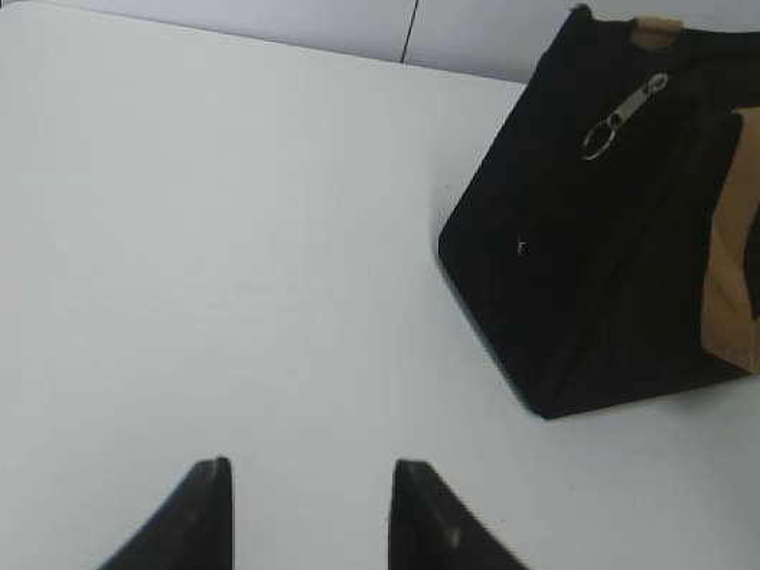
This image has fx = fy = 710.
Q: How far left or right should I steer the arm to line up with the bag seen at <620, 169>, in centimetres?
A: 13.8 cm right
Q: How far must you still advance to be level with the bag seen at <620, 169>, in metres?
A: 0.222 m
